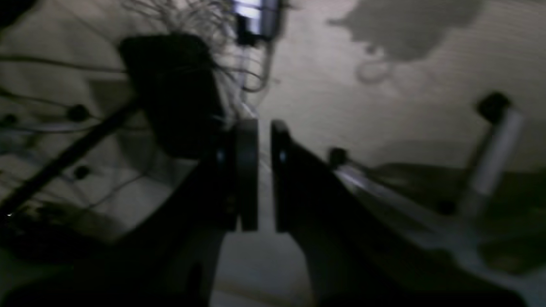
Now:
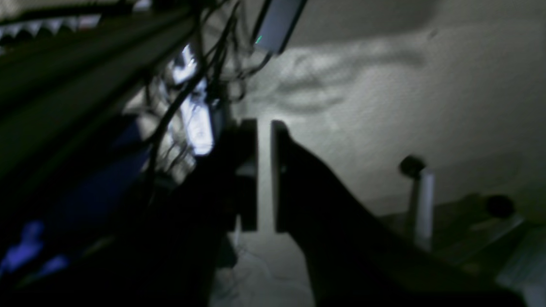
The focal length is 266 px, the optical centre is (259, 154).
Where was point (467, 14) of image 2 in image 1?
out of view
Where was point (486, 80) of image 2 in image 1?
out of view
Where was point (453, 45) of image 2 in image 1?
out of view
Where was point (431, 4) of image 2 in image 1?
out of view
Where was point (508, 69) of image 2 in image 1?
out of view
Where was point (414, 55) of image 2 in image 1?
out of view
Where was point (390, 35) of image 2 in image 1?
out of view
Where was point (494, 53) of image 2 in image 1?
out of view
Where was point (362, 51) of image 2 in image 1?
out of view
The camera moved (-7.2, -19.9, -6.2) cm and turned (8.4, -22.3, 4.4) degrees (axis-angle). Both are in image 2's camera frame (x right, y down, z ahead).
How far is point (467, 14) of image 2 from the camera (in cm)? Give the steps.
Match in image 1: out of view, so can't triangulate
Depth by eye ≈ 44.4 cm
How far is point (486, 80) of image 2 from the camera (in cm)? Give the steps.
Match in image 1: out of view, so can't triangulate
Depth by eye ≈ 47.7 cm
